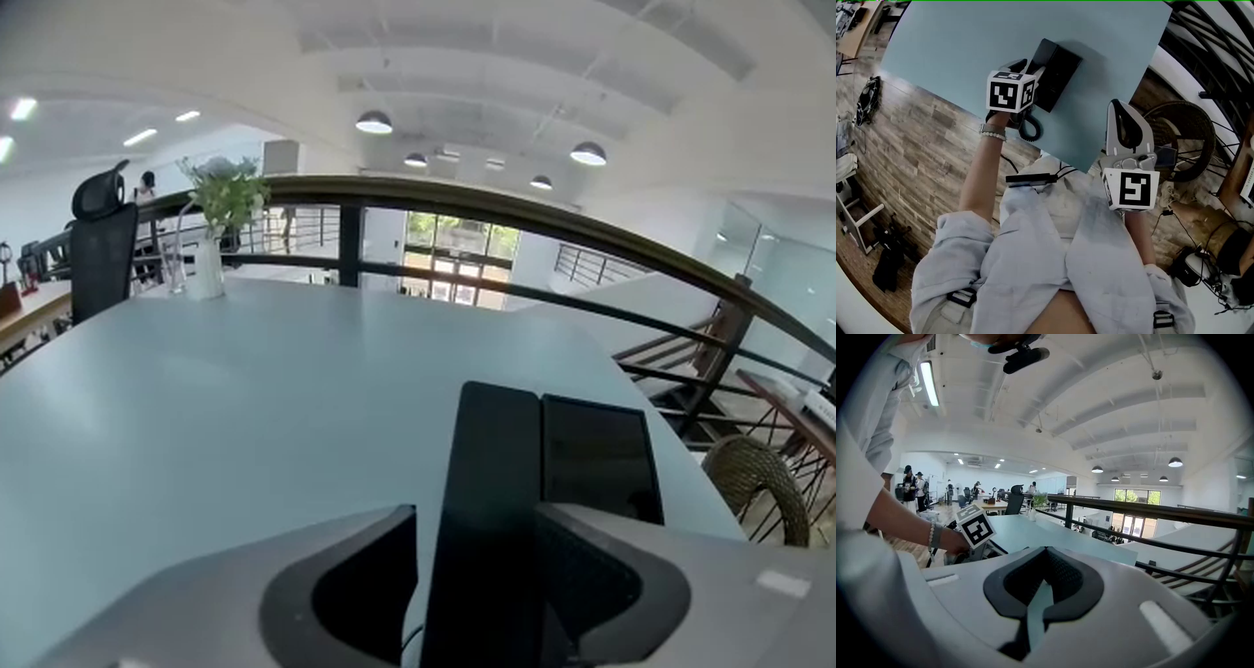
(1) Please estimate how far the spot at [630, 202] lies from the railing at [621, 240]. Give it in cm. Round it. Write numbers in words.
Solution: four hundred ninety-two centimetres
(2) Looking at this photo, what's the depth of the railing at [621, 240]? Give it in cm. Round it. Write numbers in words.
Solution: fifty-eight centimetres
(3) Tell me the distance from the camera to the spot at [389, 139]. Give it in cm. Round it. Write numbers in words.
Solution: five hundred ninety centimetres
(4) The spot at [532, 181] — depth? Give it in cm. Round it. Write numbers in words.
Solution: five hundred fifty-three centimetres
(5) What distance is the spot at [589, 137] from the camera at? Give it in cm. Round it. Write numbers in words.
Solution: four hundred two centimetres
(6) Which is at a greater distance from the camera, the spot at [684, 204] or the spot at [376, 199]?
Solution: the spot at [684, 204]
